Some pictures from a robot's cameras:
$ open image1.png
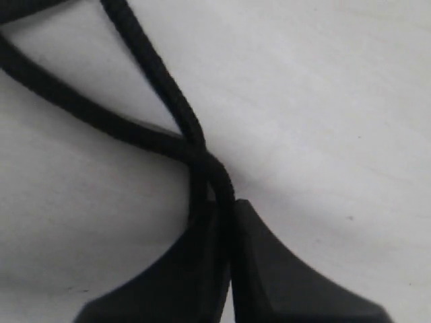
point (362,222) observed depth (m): 0.146
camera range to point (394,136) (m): 0.139
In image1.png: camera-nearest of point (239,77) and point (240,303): point (240,303)
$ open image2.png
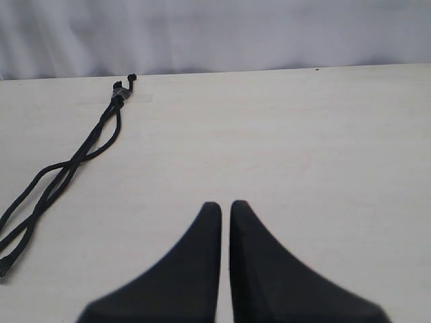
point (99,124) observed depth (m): 0.546
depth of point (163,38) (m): 0.687
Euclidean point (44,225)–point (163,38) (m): 0.450
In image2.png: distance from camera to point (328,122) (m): 0.514
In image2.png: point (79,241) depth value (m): 0.354
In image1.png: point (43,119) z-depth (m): 0.102
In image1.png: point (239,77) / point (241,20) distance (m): 0.018
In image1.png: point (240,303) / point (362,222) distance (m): 0.083
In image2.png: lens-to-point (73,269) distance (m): 0.324
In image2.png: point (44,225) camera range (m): 0.376
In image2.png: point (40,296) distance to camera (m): 0.303
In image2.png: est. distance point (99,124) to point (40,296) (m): 0.300
